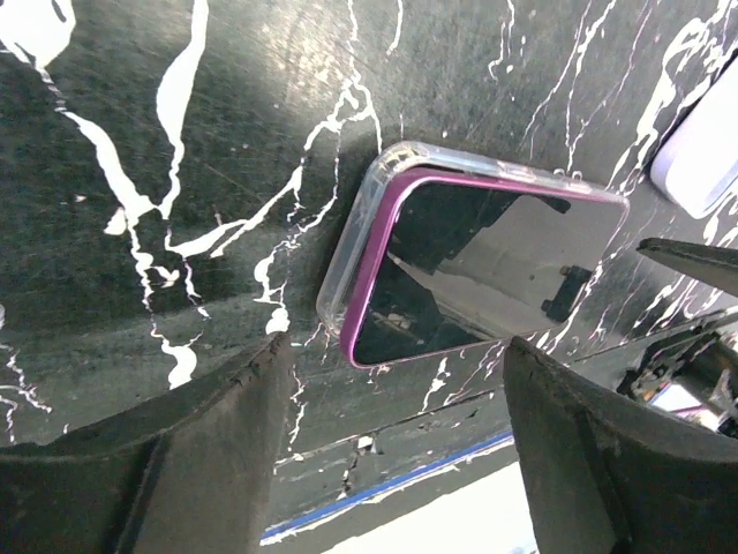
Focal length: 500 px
What's the camera's distance to the spot at (98, 336)?
1: 148 millimeters
2: 69 millimeters

1

What's the camera's distance to the spot at (256, 297)?
1: 168 millimeters
2: 298 millimeters

1

What's the camera's distance to the spot at (623, 257)?
1: 138 millimeters
2: 285 millimeters

2

What's the camera's distance to the spot at (162, 158)?
1: 58 millimeters
2: 125 millimeters
3: 271 millimeters

2

What's the camera's distance to the spot at (268, 371)?
1: 56 millimeters
2: 123 millimeters

2

What's the camera's distance to the spot at (573, 81)?
1: 125 millimeters
2: 89 millimeters
3: 248 millimeters
4: 176 millimeters

4

Distance from the spot at (623, 257) to the spot at (228, 404)?
1: 429 millimeters
2: 261 millimeters

2

how far the spot at (162, 158) from the spot at (98, 336)
1: 58 millimeters
2: 33 millimeters

1

